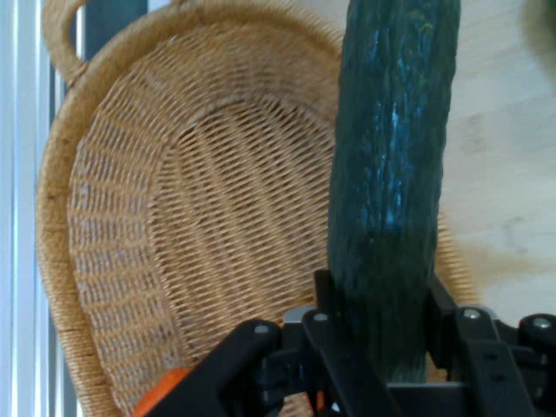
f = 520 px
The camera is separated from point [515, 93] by 31.8 centimetres.
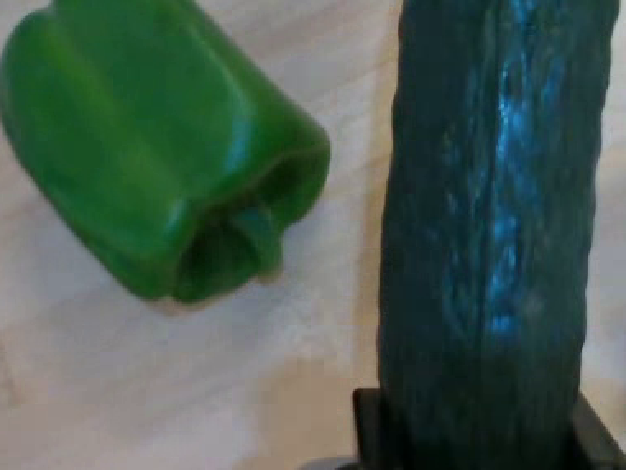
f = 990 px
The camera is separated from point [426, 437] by 15.5 centimetres.
